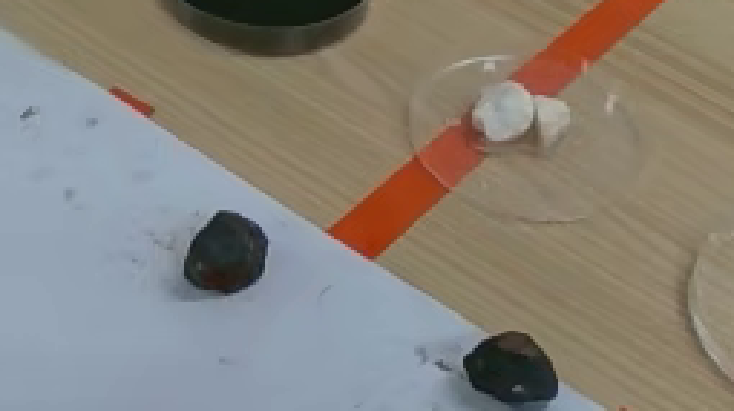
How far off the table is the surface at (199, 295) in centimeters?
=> 0.0
